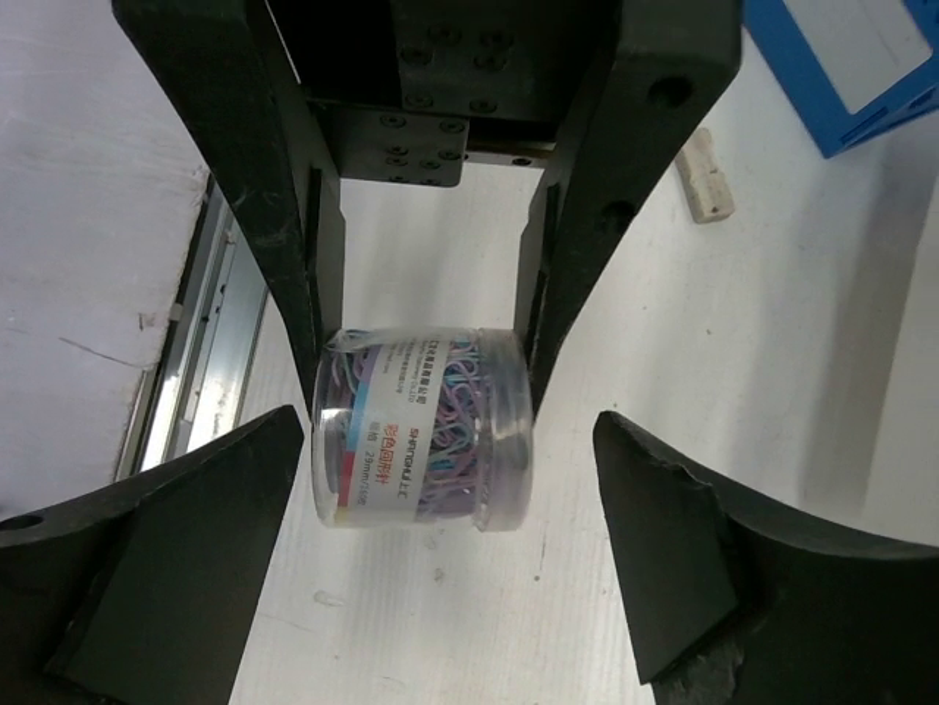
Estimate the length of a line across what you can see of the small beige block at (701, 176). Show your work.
Physical size ~ 2.2 cm
Endpoints: (681, 183), (720, 170)
Size in the image = sqrt((720 - 681)**2 + (183 - 170)**2) = 41 px
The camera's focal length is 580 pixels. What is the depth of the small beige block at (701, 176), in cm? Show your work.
Depth = focal length * physical size / size in the image = 580 * 2.2 / 41 = 31.1 cm
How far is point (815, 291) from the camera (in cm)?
33.5
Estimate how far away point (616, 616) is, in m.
0.281
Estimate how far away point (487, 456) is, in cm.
15.0
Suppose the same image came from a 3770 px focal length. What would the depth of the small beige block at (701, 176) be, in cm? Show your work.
Depth = focal length * physical size / size in the image = 3770 * 2.2 / 41 = 202.3 cm
